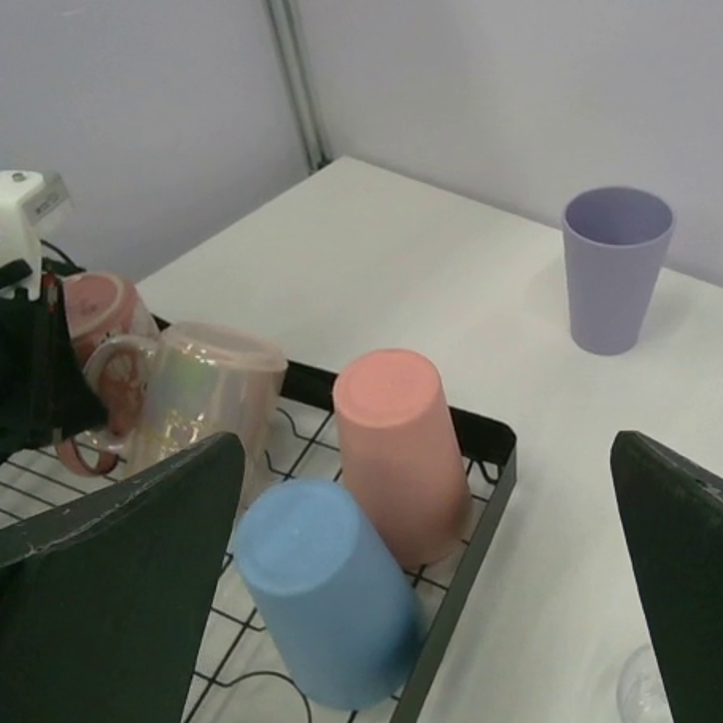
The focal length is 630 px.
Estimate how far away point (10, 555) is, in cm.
7.6
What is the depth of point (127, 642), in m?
0.094
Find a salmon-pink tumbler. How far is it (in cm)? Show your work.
Position in the image: (404, 474)
Edges: (344, 472), (456, 443)
Apparent size = sqrt((456 - 344)**2 + (472 - 443)**2) = 116 px
Physical size ~ 7.1 cm
Distance = focal length * physical size / apparent size = 630 * 7.1 / 116 = 38.6 cm
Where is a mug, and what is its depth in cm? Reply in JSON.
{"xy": [104, 307], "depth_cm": 44.9}
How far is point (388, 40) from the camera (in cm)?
71.3
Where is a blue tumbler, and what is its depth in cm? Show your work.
Position in the image: (334, 596)
Edges: (267, 623), (393, 560)
Apparent size = sqrt((393 - 267)**2 + (623 - 560)**2) = 141 px
Physical size ~ 6.9 cm
Distance = focal length * physical size / apparent size = 630 * 6.9 / 141 = 30.8 cm
